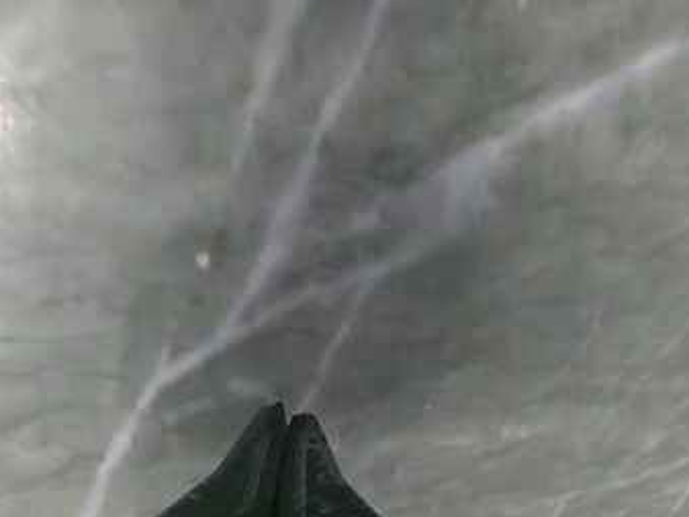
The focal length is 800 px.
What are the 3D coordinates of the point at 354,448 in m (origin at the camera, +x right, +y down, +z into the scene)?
(0.002, 0.040, 0.165)

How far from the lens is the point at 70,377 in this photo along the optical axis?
0.472 feet

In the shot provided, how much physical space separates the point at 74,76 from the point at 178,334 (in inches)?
1.90

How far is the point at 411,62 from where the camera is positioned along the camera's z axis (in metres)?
0.130

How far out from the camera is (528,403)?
16.9 cm

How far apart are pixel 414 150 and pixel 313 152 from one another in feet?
0.056

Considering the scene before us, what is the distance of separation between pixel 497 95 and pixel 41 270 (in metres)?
0.082

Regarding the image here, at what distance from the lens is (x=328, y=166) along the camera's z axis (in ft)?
0.445

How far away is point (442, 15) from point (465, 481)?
10.0 cm

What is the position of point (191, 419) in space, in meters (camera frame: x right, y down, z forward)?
(-0.030, 0.032, 0.154)

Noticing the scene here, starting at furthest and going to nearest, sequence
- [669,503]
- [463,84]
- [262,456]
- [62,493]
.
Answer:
[669,503], [62,493], [463,84], [262,456]

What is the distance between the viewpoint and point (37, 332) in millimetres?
138

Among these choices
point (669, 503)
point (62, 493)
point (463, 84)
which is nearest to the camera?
point (463, 84)

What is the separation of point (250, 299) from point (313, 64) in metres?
0.043

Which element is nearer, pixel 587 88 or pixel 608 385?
pixel 587 88

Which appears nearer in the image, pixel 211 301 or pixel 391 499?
pixel 211 301

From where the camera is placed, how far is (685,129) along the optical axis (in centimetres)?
14.6

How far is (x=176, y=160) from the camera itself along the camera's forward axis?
13.0 cm

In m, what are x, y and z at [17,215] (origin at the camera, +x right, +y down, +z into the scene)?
(-0.053, -0.007, 0.128)

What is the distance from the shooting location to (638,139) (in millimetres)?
145

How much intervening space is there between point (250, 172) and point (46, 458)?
2.77 inches

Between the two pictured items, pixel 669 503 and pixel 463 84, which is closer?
pixel 463 84

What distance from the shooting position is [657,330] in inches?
6.56
